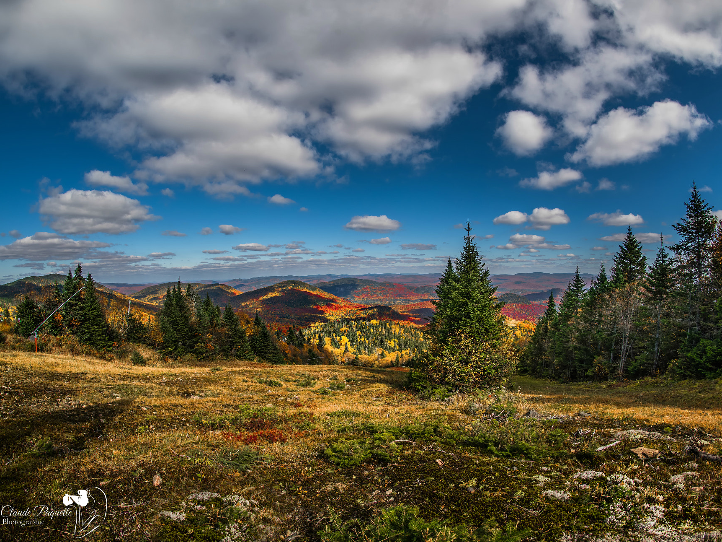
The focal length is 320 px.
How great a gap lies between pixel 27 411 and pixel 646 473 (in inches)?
604

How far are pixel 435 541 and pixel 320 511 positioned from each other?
2274 millimetres

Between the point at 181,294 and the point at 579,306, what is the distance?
7058 cm

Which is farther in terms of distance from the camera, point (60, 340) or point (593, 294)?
point (593, 294)

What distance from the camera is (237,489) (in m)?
5.55

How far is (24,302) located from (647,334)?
3302 inches

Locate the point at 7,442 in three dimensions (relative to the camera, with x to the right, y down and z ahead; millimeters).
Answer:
(-7472, 3668, 7264)

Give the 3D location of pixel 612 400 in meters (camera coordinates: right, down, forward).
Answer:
(15.99, 8.21, 18.95)

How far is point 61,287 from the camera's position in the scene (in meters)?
62.9

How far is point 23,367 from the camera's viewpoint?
16500 millimetres

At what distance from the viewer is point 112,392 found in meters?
14.2

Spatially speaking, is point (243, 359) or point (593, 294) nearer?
point (593, 294)

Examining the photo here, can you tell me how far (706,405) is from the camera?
50.5 ft

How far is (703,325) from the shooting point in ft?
84.6

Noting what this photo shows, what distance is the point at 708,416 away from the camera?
31.5 ft

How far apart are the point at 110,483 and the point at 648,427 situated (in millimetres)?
11990

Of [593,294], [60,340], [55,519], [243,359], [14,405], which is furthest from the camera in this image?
[243,359]

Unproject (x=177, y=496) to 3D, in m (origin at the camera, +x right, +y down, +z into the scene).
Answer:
(-2.85, 3.55, 5.19)

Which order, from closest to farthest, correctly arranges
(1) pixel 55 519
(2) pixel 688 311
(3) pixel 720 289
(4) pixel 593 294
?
(1) pixel 55 519, (3) pixel 720 289, (2) pixel 688 311, (4) pixel 593 294

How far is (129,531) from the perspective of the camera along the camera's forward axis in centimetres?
426

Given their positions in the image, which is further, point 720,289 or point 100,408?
point 720,289

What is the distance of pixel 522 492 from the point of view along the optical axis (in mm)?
4803

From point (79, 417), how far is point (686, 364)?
3906 centimetres
